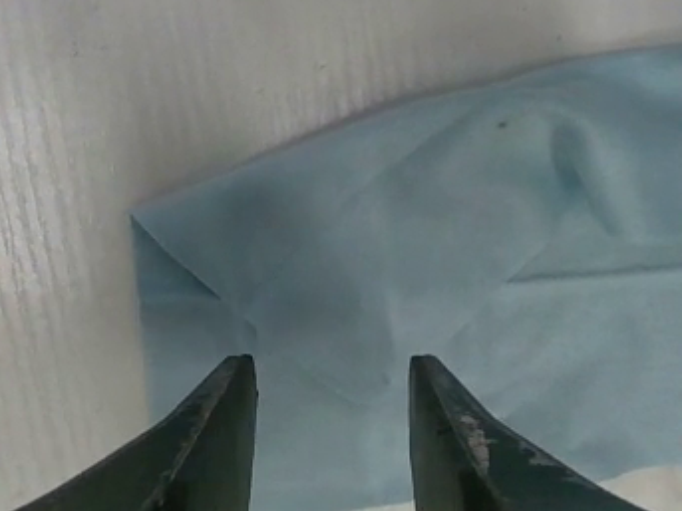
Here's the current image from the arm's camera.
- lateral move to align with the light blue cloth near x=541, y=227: Right by 45 mm
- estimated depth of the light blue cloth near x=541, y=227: 162 mm
